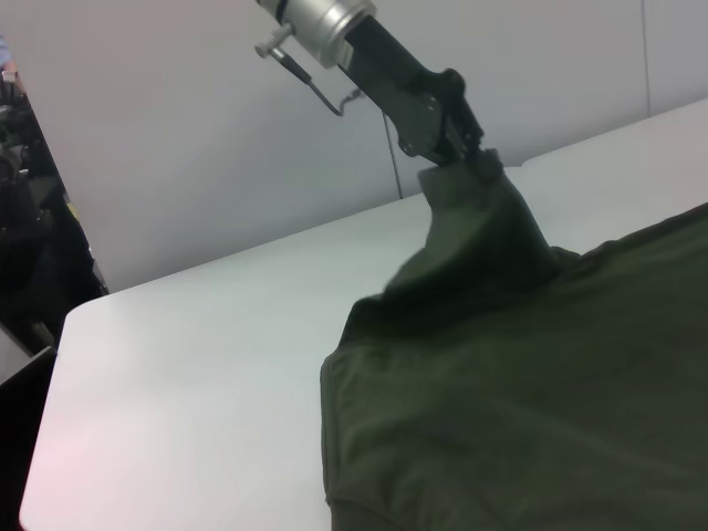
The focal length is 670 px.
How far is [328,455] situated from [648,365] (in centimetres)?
21.6

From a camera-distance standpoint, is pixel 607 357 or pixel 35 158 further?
pixel 35 158

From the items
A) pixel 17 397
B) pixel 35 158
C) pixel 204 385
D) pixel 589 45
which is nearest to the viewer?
pixel 204 385

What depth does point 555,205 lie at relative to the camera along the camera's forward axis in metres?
0.742

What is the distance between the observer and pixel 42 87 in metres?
0.749

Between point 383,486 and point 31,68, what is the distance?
61.4cm

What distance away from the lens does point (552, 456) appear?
381 millimetres

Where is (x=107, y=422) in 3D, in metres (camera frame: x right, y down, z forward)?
(-0.200, 0.123, 0.537)

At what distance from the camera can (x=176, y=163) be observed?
32.18 inches

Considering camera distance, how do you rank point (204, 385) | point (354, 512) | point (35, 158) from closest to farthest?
point (354, 512) → point (204, 385) → point (35, 158)

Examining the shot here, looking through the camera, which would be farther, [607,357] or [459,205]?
[459,205]

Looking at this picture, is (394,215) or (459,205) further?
(394,215)

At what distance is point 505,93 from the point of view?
90.7cm

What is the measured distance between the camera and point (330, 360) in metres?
0.534

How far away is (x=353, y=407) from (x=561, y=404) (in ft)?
0.464

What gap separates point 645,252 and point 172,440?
419 mm

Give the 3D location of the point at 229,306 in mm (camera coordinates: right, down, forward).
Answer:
(-135, 41, 693)

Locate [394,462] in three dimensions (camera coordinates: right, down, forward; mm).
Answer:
(21, 119, 409)

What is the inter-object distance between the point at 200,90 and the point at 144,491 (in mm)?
502

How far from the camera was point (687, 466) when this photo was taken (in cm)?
35.4

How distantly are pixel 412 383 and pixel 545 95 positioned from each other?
23.24 inches

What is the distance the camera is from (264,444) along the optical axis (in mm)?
463

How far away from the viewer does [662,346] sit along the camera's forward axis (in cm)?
45.5
